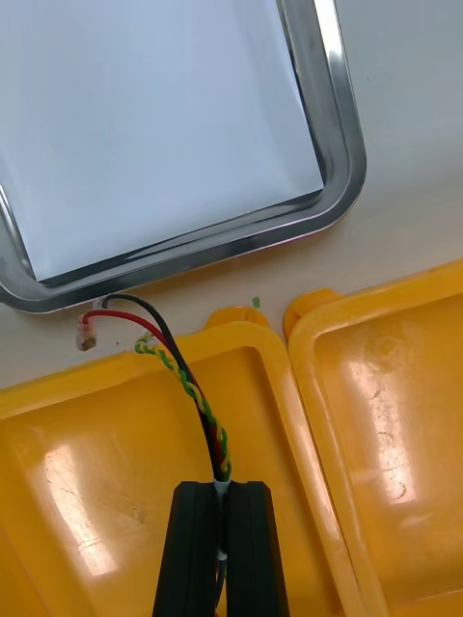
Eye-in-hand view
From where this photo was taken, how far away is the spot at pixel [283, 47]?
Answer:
Roughly 23.8 centimetres.
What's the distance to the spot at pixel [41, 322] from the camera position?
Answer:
Roughly 29.1 centimetres.
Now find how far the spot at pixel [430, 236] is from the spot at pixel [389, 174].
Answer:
Roughly 5.4 centimetres.
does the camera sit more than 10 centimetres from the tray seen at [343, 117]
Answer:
Yes.
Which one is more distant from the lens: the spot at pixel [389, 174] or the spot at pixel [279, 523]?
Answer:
The spot at pixel [279, 523].
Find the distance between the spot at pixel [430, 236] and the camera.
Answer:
Roughly 27.0 centimetres.
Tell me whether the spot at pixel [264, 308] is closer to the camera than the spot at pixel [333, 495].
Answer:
No.
